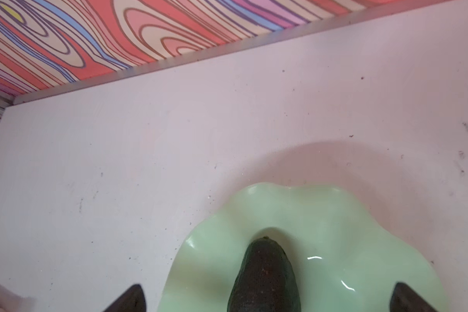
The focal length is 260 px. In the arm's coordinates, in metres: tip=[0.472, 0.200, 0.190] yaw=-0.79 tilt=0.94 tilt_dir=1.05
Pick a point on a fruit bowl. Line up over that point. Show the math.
Fruit bowl: pixel (349, 261)
Going straight down, the gripper lands at: (326, 282)
Error right in the picture ≈ 0.024 m
Error up in the picture ≈ 0.017 m
Picture right, in the arm's axes = (cos(yaw), sin(yaw)) = (cos(-0.79), sin(-0.79)) = (0.704, -0.710)
Picture up, in the arm's axes = (-sin(yaw), cos(yaw)) = (0.710, 0.704)
Move = error right · picture right + error up · picture up = 0.024 · (0.704, -0.710) + 0.017 · (0.710, 0.704) = (0.029, -0.005) m
New position = tip + move = (0.472, 0.200) + (0.029, -0.005) = (0.501, 0.195) m
Distance to move = √(0.029² + (-0.005)²) = 0.029 m
Lined up before moving (within 0.02 m)? 0.029 ≥ 0.02, so no
